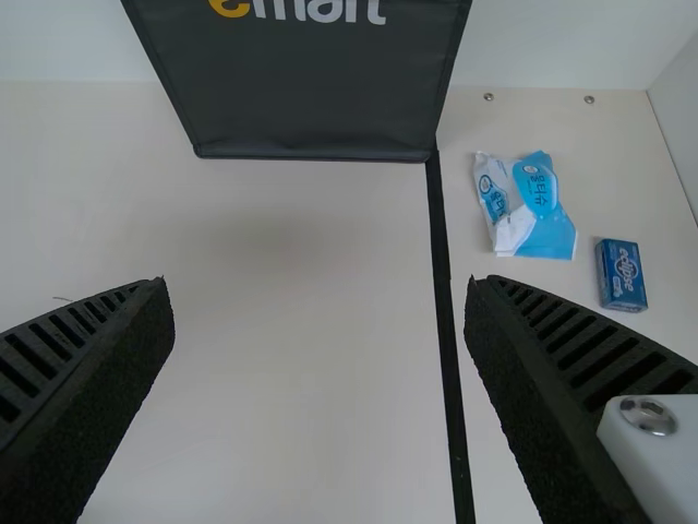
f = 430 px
| length of the small blue box @ 622,283 | 3.1 in. |
| farther from viewpoint the blue-white packet @ 529,224 vs the black strip @ 464,504 | The blue-white packet. |
| the small blue box @ 622,283 camera distance | 17.8 in. |
